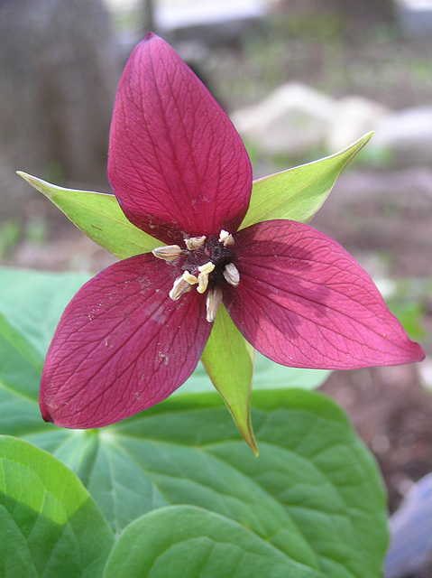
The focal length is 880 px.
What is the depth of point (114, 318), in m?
0.15
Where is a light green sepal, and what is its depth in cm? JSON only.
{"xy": [232, 370], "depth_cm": 15.8}
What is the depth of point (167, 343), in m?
0.15
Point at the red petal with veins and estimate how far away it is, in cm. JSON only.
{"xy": [175, 151], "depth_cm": 14.8}
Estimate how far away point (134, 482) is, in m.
0.19
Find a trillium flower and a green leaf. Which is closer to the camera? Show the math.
Trillium flower: at (202, 264), depth ≈ 16.0 cm
Green leaf: at (236, 484), depth ≈ 19.1 cm
Comparison: 16.0 < 19.1
Closer: trillium flower
